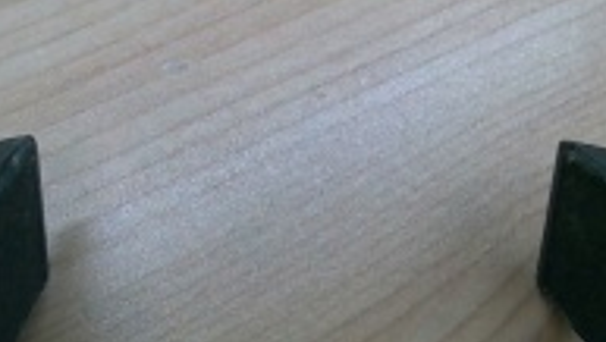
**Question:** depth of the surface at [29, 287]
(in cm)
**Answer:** 9.8

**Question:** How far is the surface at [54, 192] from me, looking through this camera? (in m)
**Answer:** 0.136

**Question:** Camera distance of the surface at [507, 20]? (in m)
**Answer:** 0.173

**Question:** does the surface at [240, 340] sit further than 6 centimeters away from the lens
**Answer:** yes

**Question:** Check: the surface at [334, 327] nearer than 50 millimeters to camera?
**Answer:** no

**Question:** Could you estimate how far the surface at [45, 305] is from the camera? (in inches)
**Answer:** 5.0

